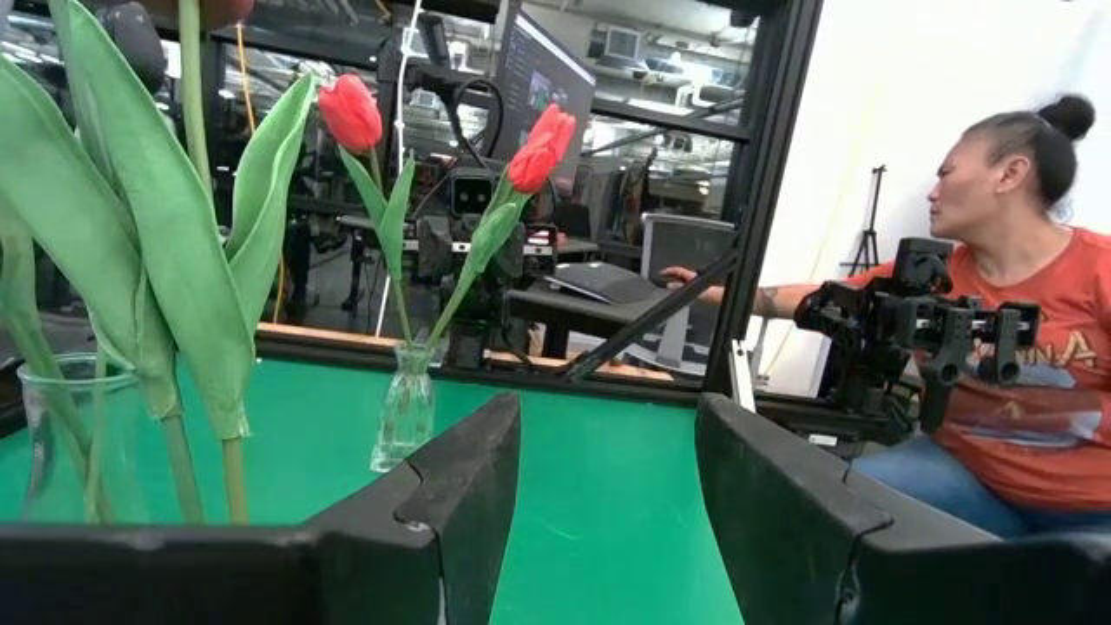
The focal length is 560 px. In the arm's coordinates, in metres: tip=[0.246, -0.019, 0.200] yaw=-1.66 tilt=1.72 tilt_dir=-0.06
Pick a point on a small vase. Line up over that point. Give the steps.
Small vase: at (407, 410)
Spot straight below the gripper: below the picture
Error right in the picture: about -0.125 m
Error up in the picture: about 0.373 m
Picture right, in the arm's axes = (cos(yaw), sin(yaw)) = (cos(-1.66), sin(-1.66)) = (-0.089, -0.996)
Picture up, in the arm's axes = (-sin(yaw), cos(yaw)) = (0.996, -0.089)
Move = error right * picture right + error up * picture up = -0.125 * (-0.089, -0.996) + 0.373 * (0.996, -0.089) = (0.383, 0.091) m
Target = tip + move = (0.246, -0.019) + (0.383, 0.091) = (0.629, 0.072) m
Length of the move = sqrt(0.383^2 + 0.091^2) = 0.394 m
Lined up before the move (within 0.02 m)? 0.394 >= 0.02, so no
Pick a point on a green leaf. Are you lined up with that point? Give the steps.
Green leaf: at (268, 164)
Spot straight below the gripper: below the picture
Error right in the picture: about -0.094 m
Error up in the picture: about 0.046 m
Picture right, in the arm's axes = (cos(yaw), sin(yaw)) = (cos(-1.66), sin(-1.66)) = (-0.089, -0.996)
Picture up, in the arm's axes = (-sin(yaw), cos(yaw)) = (0.996, -0.089)
Move = error right * picture right + error up * picture up = -0.094 * (-0.089, -0.996) + 0.046 * (0.996, -0.089) = (0.054, 0.090) m
Target = tip + move = (0.246, -0.019) + (0.054, 0.090) = (0.300, 0.071) m
Length of the move = sqrt(0.054^2 + 0.090^2) = 0.105 m
Lined up (within 0.02 m)? 0.105 >= 0.02, so no
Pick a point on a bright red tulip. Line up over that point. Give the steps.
Bright red tulip: at (349, 105)
Spot straight below the gripper: below the picture
Error right in the picture: about -0.166 m
Error up in the picture: about 0.280 m
Picture right, in the arm's axes = (cos(yaw), sin(yaw)) = (cos(-1.66), sin(-1.66)) = (-0.089, -0.996)
Picture up, in the arm's axes = (-sin(yaw), cos(yaw)) = (0.996, -0.089)
Move = error right * picture right + error up * picture up = -0.166 * (-0.089, -0.996) + 0.280 * (0.996, -0.089) = (0.294, 0.140) m
Target = tip + move = (0.246, -0.019) + (0.294, 0.140) = (0.540, 0.121) m
Length of the move = sqrt(0.294^2 + 0.140^2) = 0.326 m
Lined up before the move (within 0.02 m)? 0.326 >= 0.02, so no
